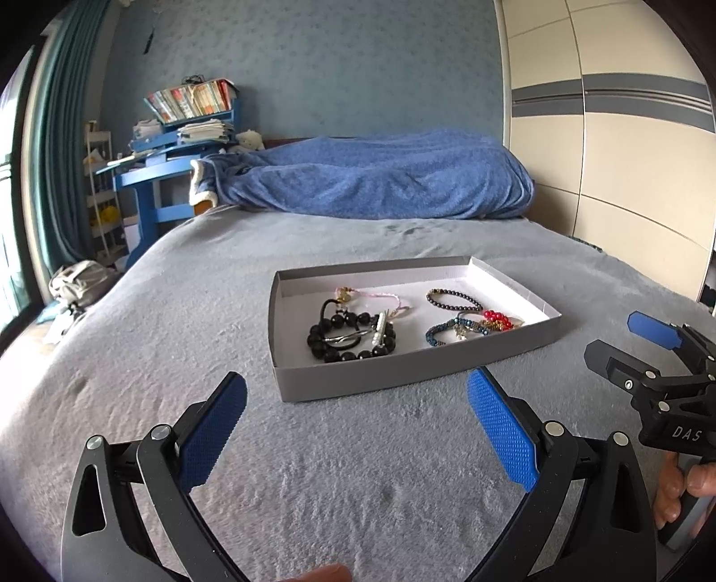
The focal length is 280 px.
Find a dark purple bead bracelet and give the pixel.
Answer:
(452, 295)

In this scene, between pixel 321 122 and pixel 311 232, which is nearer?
pixel 311 232

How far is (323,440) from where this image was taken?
165 millimetres

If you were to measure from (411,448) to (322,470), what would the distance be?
2.31 inches

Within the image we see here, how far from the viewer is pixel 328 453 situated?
0.155 meters

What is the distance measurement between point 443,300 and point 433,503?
0.852 ft

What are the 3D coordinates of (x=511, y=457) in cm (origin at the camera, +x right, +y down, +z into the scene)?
(4.8, 5.1, 6.6)

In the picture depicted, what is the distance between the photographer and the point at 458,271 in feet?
1.320

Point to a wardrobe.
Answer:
[627,156]

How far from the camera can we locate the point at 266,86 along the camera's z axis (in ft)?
4.356

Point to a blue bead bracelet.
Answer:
(441, 328)

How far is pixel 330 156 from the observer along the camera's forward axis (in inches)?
43.32

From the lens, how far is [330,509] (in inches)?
4.68

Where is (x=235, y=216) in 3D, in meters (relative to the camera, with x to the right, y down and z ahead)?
(-0.405, -0.262, 0.819)

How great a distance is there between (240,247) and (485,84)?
2.144m

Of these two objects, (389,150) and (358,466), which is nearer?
(358,466)

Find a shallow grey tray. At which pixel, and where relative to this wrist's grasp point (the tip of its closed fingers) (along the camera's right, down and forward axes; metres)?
(402, 380), offset (0.035, 0.032, 0.077)

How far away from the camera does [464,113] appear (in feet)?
5.182

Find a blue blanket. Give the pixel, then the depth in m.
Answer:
(371, 183), 0.950 m

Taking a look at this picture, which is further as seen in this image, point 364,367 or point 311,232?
point 311,232

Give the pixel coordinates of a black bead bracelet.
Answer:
(340, 353)

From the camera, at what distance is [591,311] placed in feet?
1.038

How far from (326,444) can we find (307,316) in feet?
0.549
